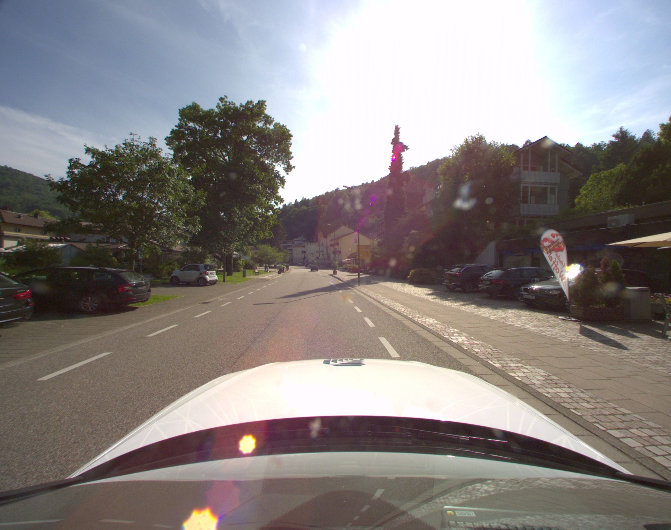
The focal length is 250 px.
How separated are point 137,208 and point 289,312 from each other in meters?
8.29

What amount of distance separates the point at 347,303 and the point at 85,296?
852 centimetres

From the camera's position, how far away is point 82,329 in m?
6.23

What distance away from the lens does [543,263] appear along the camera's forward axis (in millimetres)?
15431

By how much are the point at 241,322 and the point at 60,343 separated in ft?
11.4

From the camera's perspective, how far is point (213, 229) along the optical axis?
68.5 feet

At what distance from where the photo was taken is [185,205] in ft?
36.1

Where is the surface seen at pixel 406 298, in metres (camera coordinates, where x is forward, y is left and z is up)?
(11.41, -3.01, -1.57)

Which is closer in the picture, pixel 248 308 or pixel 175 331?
pixel 175 331

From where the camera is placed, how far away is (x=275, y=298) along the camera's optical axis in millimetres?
11759

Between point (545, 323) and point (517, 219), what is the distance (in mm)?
23227

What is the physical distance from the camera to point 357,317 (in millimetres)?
7260

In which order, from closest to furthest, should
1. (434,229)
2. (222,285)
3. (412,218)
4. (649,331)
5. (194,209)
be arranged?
(649,331)
(194,209)
(222,285)
(434,229)
(412,218)

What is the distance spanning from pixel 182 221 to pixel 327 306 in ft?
23.5

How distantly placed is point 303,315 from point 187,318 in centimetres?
343

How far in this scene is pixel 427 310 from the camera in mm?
8354

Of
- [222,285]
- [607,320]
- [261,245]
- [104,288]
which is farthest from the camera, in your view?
[261,245]

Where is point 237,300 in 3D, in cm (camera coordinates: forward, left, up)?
(1141, 465, -166)

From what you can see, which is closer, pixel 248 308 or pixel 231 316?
pixel 231 316

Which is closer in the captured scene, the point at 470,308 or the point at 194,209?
the point at 470,308

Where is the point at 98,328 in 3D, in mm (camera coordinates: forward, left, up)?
(6357, 6111, -1631)

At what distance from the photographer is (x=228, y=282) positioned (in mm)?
22547

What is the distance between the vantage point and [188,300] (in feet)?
37.0
